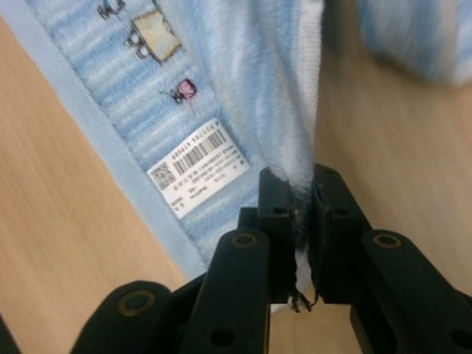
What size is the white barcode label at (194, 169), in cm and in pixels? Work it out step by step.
Actual span ≈ 4.1 cm
Edge pixels: (160, 194), (232, 142)
Span in pixels = sqrt((232 - 160)^2 + (194 - 142)^2) = 89 px
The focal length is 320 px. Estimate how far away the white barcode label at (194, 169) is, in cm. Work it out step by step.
Distance = focal length * actual span / span in pixels = 320 * 4.1 / 89 = 14.7 cm
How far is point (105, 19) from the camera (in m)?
0.144
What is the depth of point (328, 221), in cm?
7.8
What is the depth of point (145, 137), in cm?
14.6
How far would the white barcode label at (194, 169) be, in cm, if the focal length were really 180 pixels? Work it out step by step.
Distance = focal length * actual span / span in pixels = 180 * 4.1 / 89 = 8.3 cm
